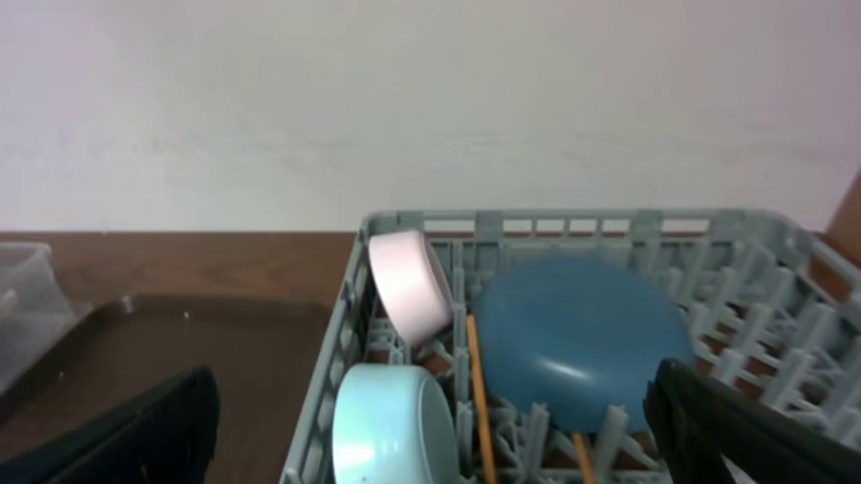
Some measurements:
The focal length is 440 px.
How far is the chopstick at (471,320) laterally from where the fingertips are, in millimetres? 39 millimetres right
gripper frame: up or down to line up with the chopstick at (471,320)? down
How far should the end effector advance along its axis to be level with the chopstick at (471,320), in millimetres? 256 millimetres
